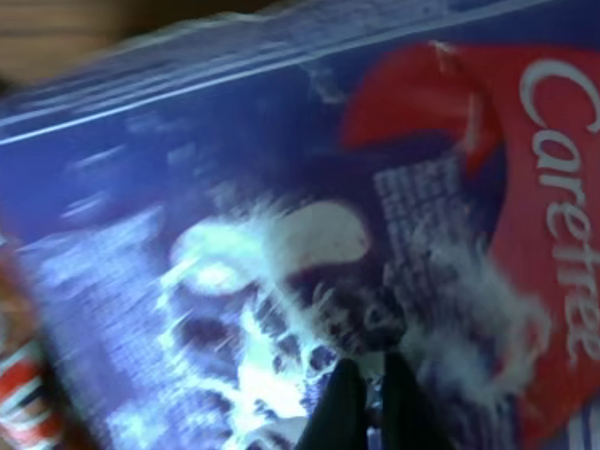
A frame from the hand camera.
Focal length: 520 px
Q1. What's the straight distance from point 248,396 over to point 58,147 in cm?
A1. 5.8 centimetres.

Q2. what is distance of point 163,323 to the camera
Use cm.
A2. 10.5 centimetres.

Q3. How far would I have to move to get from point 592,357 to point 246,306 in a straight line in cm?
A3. 6.2 centimetres.

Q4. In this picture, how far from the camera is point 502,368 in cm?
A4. 8.9 centimetres.

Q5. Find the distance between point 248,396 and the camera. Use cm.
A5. 10.2 centimetres.

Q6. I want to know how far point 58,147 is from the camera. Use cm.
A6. 10.0 centimetres.

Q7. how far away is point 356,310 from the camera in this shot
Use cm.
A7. 9.2 centimetres.

